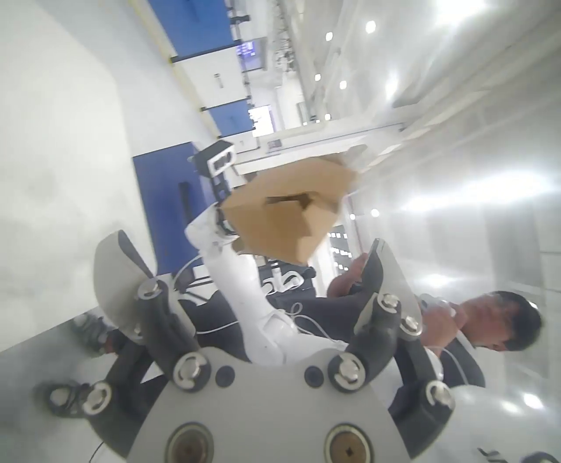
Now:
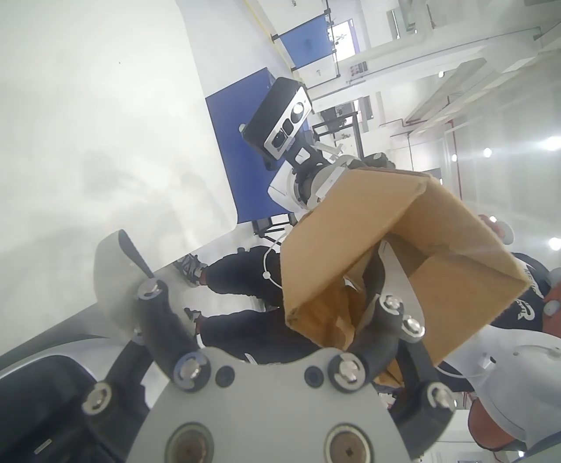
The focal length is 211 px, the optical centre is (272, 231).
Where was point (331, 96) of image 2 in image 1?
[252, 163]
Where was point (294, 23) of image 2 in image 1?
[221, 101]
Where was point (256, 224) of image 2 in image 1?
[177, 277]
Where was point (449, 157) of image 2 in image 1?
[348, 216]
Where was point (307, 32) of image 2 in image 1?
[232, 110]
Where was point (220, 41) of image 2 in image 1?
[150, 105]
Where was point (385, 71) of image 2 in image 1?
[295, 148]
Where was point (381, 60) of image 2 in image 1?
[292, 140]
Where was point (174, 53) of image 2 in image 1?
[105, 120]
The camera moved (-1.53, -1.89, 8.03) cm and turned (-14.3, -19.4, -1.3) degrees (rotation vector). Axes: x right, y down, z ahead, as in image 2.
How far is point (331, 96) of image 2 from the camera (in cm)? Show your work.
In image 1: (252, 163)
Lens distortion: small
With the camera's turn undone = (252, 163) rotated by (14.3, 19.4, 1.3) degrees = (330, 95)
Shift in x = 330 - 331 = -1 px, too small to triangulate
Depth by eye ≈ 547.7 cm
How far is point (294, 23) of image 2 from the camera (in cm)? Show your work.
In image 1: (221, 101)
Lens distortion: too large to triangulate
Depth by eye ≈ 347.1 cm
